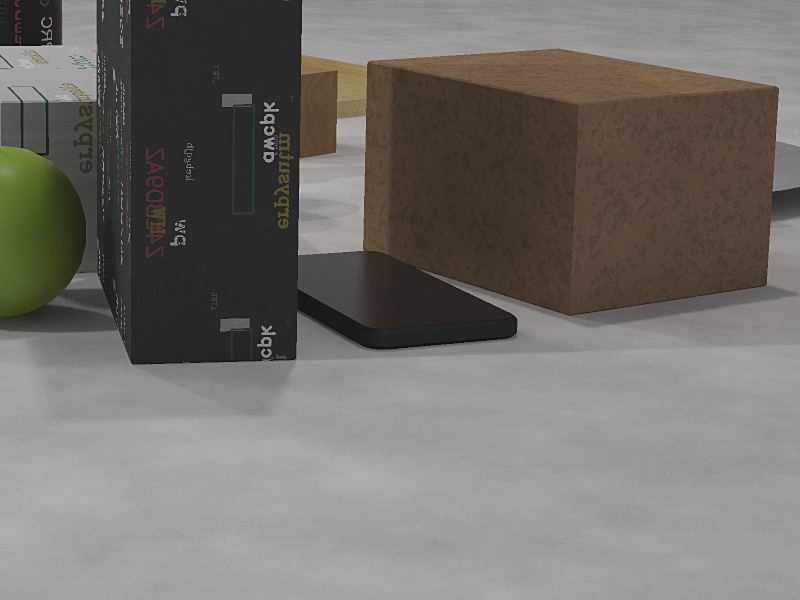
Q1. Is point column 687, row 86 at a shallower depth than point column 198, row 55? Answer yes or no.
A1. no

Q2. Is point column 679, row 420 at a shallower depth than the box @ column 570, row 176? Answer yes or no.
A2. yes

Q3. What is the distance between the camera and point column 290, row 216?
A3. 33.9 inches

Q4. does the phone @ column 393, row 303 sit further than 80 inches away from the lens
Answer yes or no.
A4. no

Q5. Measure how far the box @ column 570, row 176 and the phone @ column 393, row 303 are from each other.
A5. 3.5 inches

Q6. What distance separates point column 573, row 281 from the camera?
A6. 37.5 inches

